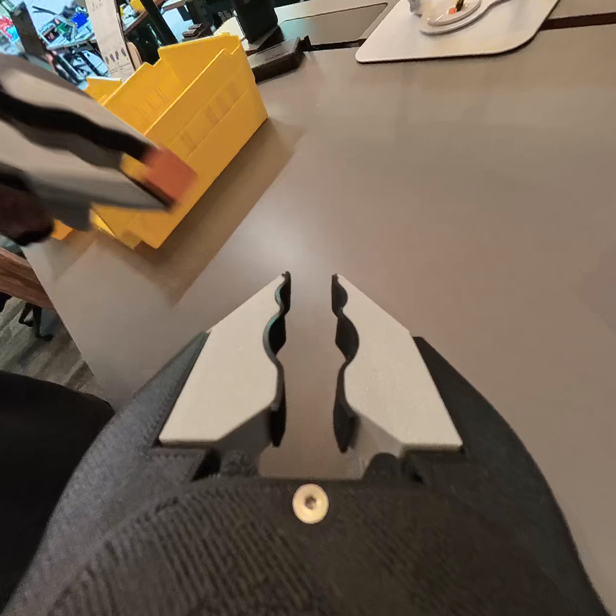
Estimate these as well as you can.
The spot at 296,450 has a depth from the camera of 8.3 inches.
The range from the camera to the spot at 597,44 is 10.4 inches.
From where the picture was taken, the spot at 357,9 is about 19.4 inches away.
Out of the spot at 152,222 and the spot at 132,376, closest to the camera is the spot at 132,376.
The range from the camera to the spot at 340,72 is 16.6 inches.
The spot at 455,171 sits 10.4 inches from the camera.
Measured point to point, the spot at 340,72 and the spot at 296,450 are 19.7 inches apart.
